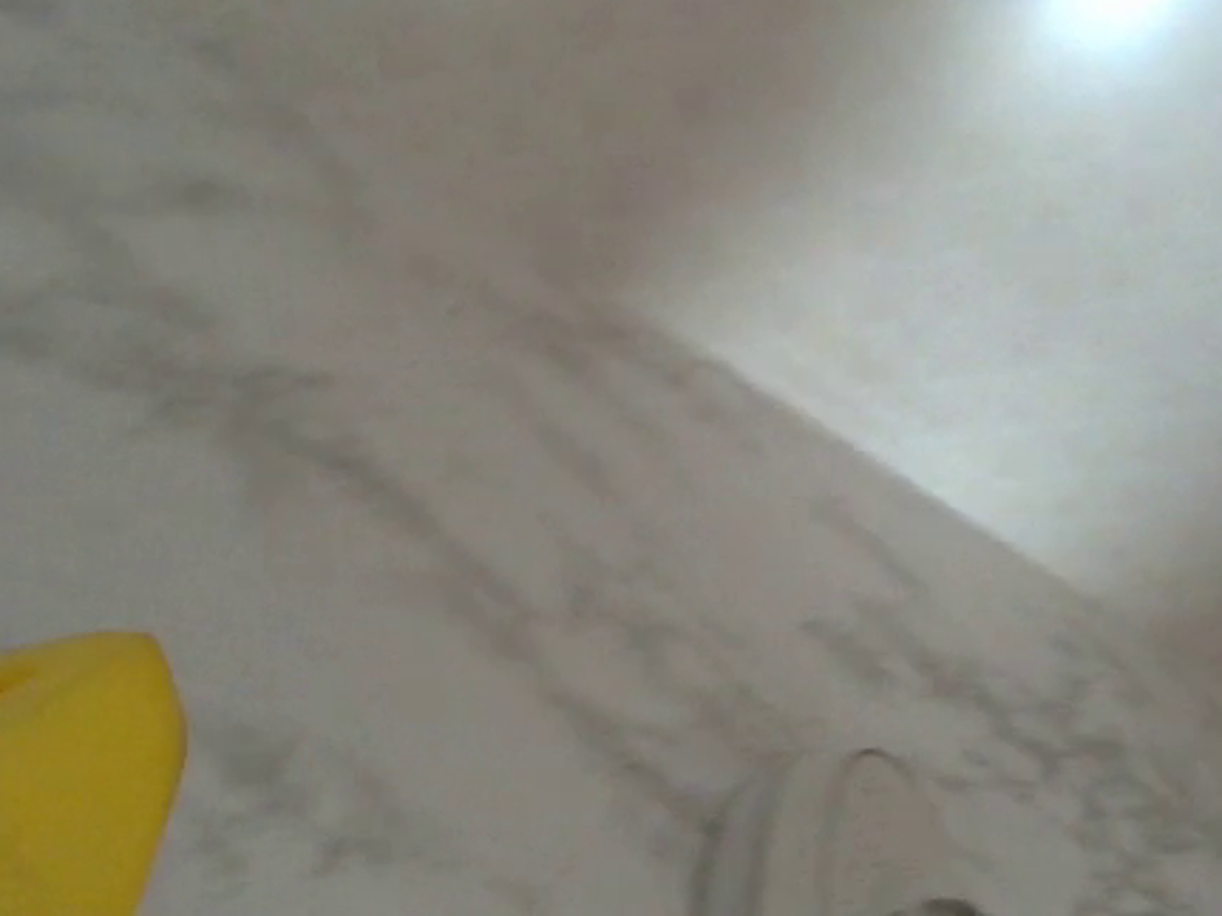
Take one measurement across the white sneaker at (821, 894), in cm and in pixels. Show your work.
Actual span: about 9.3 cm
Edge pixels: (704, 894), (956, 894)
Span in the image = 956 - 704 = 252 px
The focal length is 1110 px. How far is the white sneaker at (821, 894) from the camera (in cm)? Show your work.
Distance = focal length * actual span / span in the image = 1110 * 9.3 / 252 = 41.0 cm
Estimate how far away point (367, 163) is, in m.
0.563
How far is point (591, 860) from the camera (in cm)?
39.0
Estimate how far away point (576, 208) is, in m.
0.603
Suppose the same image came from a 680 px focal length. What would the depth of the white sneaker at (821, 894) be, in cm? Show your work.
Distance = focal length * actual span / span in the image = 680 * 9.3 / 252 = 25.1 cm
